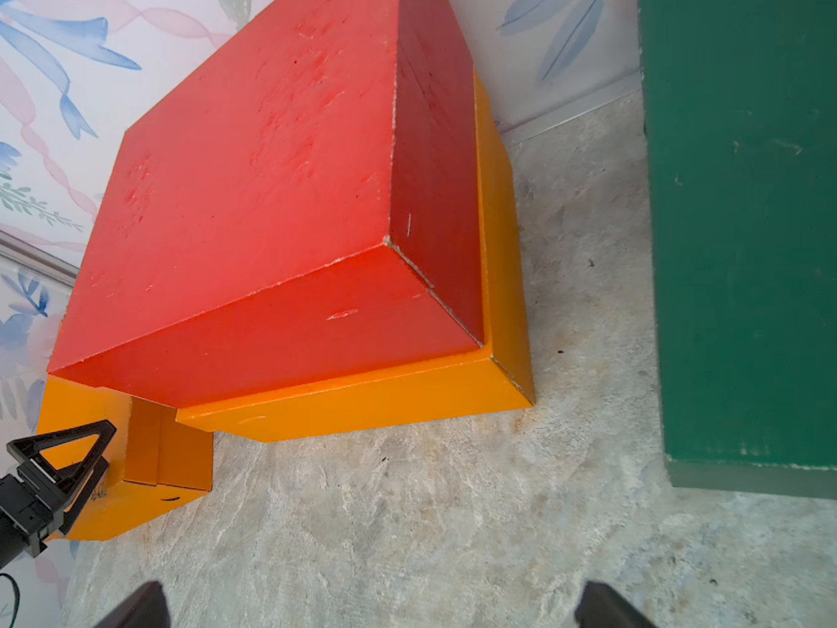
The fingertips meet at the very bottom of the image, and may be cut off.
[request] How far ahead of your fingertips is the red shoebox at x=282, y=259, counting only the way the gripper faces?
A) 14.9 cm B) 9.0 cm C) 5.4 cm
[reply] A
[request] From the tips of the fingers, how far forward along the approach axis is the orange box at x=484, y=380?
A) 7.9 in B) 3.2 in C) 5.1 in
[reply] A
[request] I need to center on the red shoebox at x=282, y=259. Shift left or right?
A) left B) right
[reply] A
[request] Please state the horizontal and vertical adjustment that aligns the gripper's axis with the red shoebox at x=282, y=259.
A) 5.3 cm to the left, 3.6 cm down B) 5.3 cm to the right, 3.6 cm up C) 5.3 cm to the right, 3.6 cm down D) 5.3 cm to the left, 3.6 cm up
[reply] D
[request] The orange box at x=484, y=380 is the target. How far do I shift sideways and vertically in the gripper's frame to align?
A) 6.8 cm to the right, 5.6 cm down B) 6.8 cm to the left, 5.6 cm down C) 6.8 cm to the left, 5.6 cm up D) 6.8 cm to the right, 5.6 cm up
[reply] A
